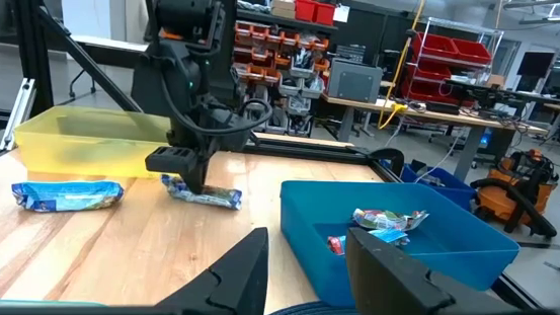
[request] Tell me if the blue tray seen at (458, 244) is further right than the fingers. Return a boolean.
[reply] true
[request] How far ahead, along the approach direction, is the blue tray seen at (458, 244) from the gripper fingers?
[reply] about 30.8 centimetres
